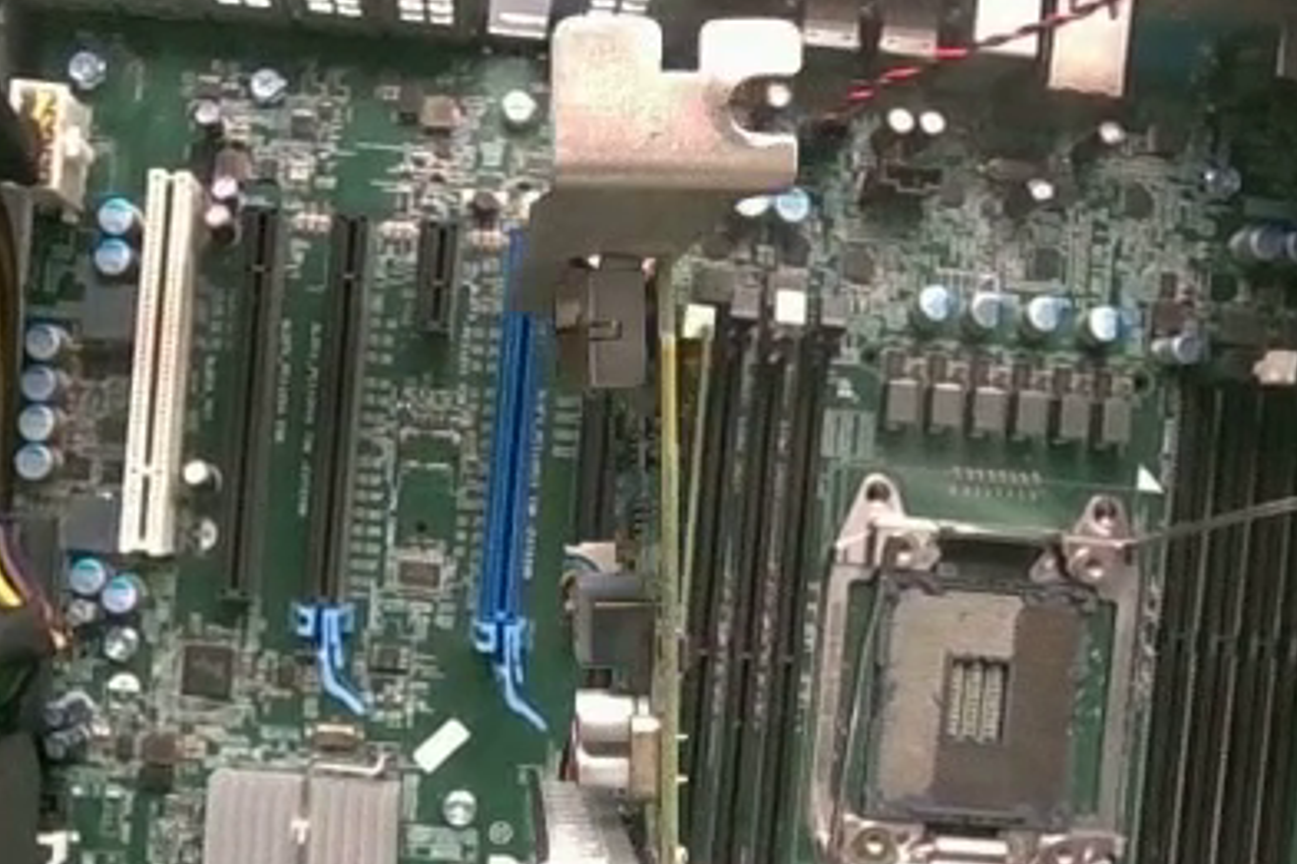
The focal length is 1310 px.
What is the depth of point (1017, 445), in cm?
31.1
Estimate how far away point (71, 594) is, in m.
0.30
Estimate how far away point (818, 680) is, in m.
0.31
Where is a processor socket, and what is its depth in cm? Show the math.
Location: (977, 693)
Edge pixels: (817, 683), (1121, 705)
Size in pixels = √((1121 − 817)² + (705 − 683)²) = 305 px
True size ≈ 7.5 cm
Depth = focal length × true size ÷ size in pixels = 1310 × 7.5 ÷ 305 = 32.2 cm
